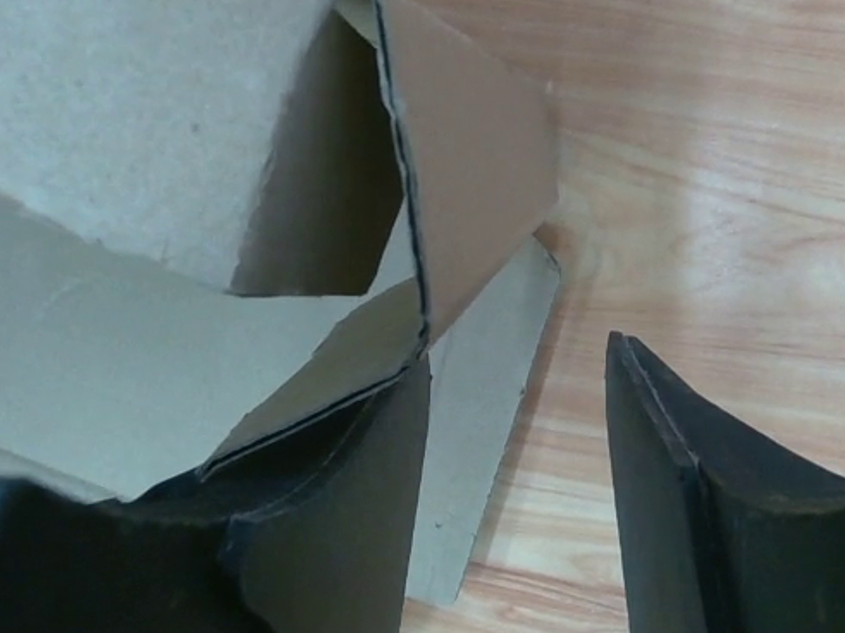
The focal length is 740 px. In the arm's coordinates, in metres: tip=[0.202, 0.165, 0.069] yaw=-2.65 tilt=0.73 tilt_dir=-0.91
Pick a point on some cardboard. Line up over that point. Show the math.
Cardboard: pixel (155, 140)
Going straight down, the gripper lands at: (528, 295)
Error right in the picture ≈ -0.028 m
Error up in the picture ≈ 0.043 m
Picture right, in the arm's axes = (cos(yaw), sin(yaw)) = (cos(-2.65), sin(-2.65)) = (-0.882, -0.472)
Picture up, in the arm's axes = (-sin(yaw), cos(yaw)) = (0.472, -0.882)
Move = error right · picture right + error up · picture up = -0.028 · (-0.882, -0.472) + 0.043 · (0.472, -0.882) = (0.045, -0.025) m
Target = tip + move = (0.202, 0.165) + (0.045, -0.025) = (0.247, 0.140) m
Distance to move = √(0.045² + (-0.025)²) = 0.051 m
Lined up to begin with (within 0.02 m)? 0.051 ≥ 0.02, so no
